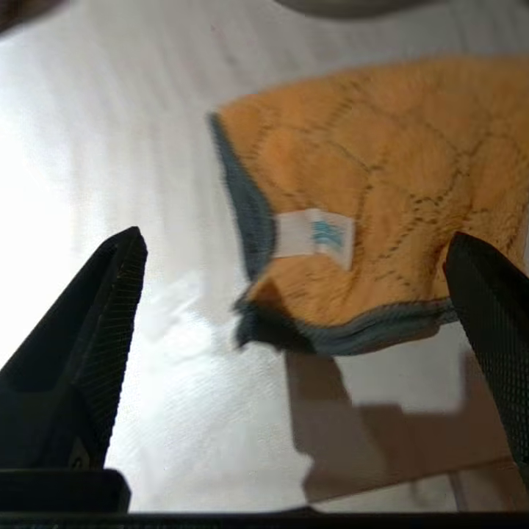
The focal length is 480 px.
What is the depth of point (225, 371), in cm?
22.6
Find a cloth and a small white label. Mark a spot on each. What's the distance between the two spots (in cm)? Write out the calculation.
Cloth: at (396, 145), depth ≈ 19.0 cm
Small white label: at (314, 232), depth ≈ 19.4 cm
Gap in the image plane ≈ 4.7 cm
Depth gap = 19.4 - 19.0 = 0.4 cm
Straight-line distance = √(gap in the image plane² + depth gap²) = √(4.7² + 0.4²) = 4.7 cm
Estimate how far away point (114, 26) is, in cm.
26.6
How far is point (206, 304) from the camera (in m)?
0.232
